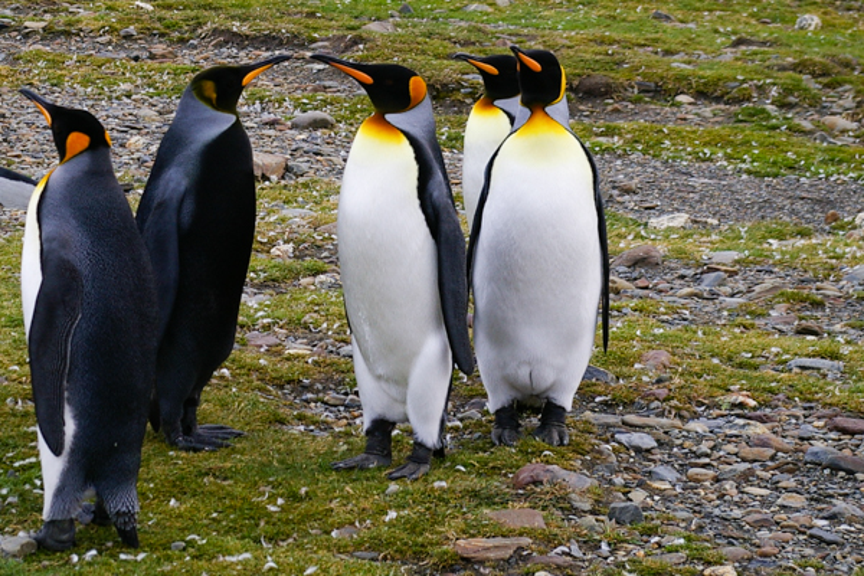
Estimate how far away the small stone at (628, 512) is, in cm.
818.0
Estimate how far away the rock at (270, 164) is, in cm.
2167.2
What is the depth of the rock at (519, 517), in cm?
790.2
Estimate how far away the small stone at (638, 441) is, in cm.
1014.1
